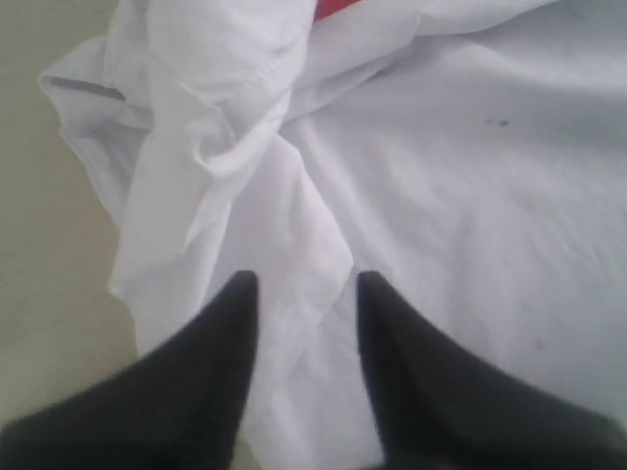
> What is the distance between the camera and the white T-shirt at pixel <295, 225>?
The depth is 244 mm.
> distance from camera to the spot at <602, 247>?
It's about 258 mm away.
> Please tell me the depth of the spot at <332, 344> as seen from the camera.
Maybe 236 mm.
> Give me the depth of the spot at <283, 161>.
Estimated at 248 mm.
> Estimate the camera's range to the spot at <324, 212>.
About 246 mm.
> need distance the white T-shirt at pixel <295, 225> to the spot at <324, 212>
Looks like 16 mm.
